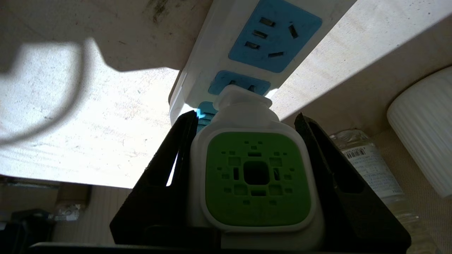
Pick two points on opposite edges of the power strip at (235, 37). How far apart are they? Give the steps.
True size: about 5.8 cm
Endpoints: (208, 13), (284, 80)
Apparent size = sqrt((284 - 208)^2 + (80 - 13)^2) = 101 px
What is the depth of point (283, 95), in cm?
19.3
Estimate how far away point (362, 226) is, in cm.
6.6
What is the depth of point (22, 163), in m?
0.210
